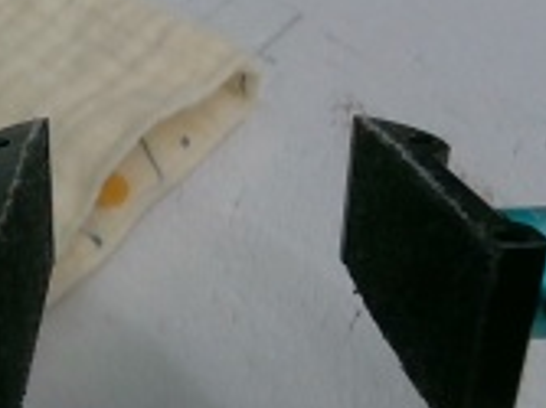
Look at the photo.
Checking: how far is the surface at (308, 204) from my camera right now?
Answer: 0.175 m.
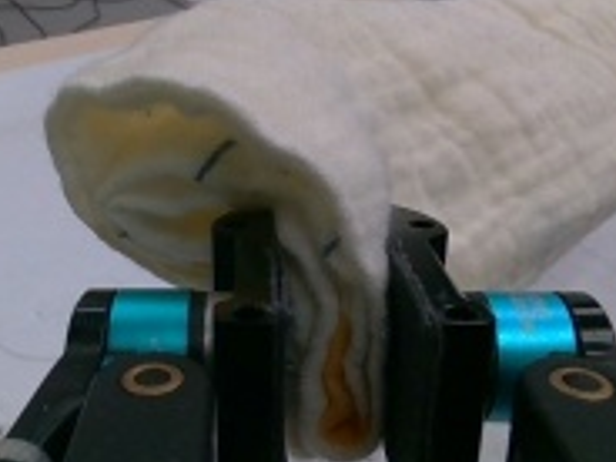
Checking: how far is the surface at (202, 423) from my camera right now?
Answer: 0.063 m.
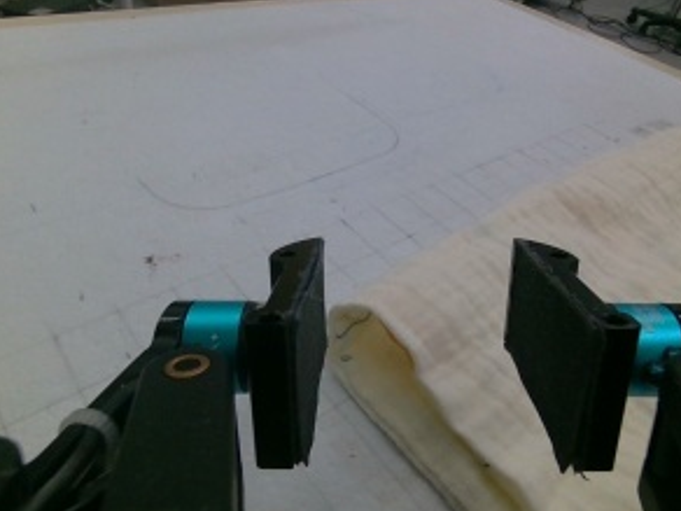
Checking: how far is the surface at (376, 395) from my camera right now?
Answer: 0.160 m.
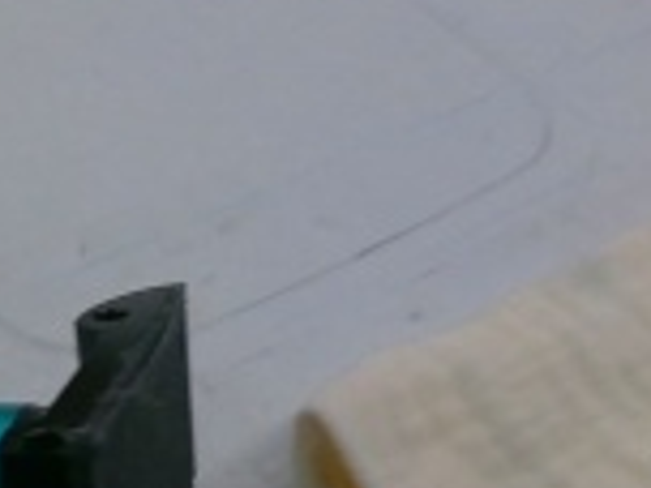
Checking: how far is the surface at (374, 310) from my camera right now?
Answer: 0.178 m.
